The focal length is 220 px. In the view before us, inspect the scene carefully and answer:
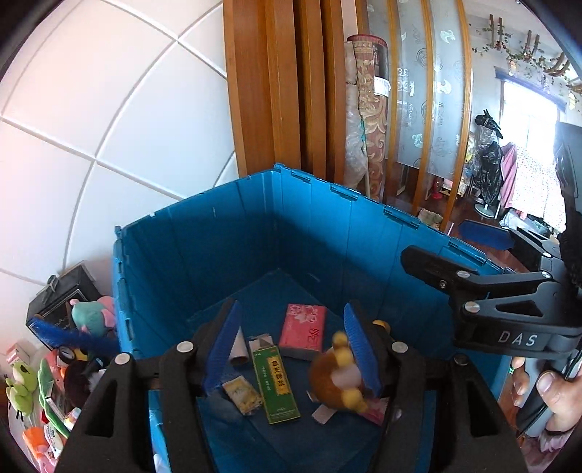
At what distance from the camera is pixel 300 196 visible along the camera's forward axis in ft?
1.564

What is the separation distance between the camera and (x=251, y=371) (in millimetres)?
407

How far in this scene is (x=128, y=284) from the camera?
0.226m

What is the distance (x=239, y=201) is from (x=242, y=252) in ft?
0.436

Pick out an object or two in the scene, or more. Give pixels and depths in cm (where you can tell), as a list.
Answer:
- green box [275,381]: 35.0 cm
- crate [203,232]: 46.6 cm
- pink packet [304,332]: 43.0 cm
- black box [61,294]

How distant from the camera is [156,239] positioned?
401 mm

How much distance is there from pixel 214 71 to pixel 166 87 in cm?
16.4

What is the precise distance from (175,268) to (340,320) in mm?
401

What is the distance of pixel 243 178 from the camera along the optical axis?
1.600 ft

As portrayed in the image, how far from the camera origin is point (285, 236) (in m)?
0.575

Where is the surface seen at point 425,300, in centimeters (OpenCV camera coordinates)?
(22.3, 9.0, 31.4)

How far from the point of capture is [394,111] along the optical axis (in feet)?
3.153

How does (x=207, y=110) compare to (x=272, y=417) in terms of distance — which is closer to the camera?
(x=272, y=417)

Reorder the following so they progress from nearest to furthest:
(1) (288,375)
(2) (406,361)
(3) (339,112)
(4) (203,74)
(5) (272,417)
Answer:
(2) (406,361) → (5) (272,417) → (1) (288,375) → (4) (203,74) → (3) (339,112)

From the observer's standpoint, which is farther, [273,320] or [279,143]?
[279,143]

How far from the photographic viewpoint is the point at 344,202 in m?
0.385

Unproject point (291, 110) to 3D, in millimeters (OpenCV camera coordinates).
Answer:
(5, -431, 617)

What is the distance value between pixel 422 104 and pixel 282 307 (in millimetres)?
1234
